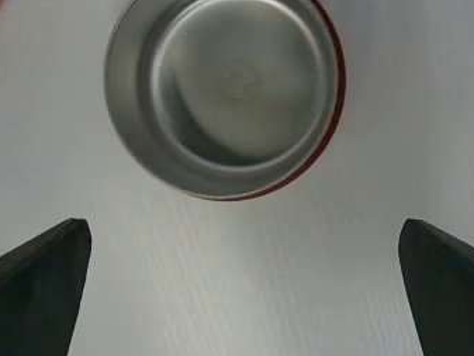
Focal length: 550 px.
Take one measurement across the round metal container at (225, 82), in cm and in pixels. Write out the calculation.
Actual size ~ 11.3 cm
Edges: (106, 78), (343, 78)
Size in the image = 343 - 106 = 237 px
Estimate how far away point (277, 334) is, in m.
0.318
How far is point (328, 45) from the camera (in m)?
0.249
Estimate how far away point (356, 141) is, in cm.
29.7
